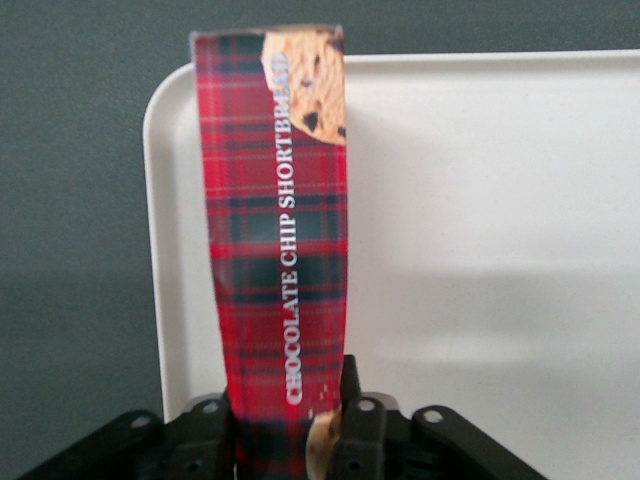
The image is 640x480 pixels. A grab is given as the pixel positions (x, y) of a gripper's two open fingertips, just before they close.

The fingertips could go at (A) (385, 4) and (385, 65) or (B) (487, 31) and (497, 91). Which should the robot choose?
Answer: B

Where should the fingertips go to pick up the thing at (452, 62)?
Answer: [[479, 92], [480, 32]]

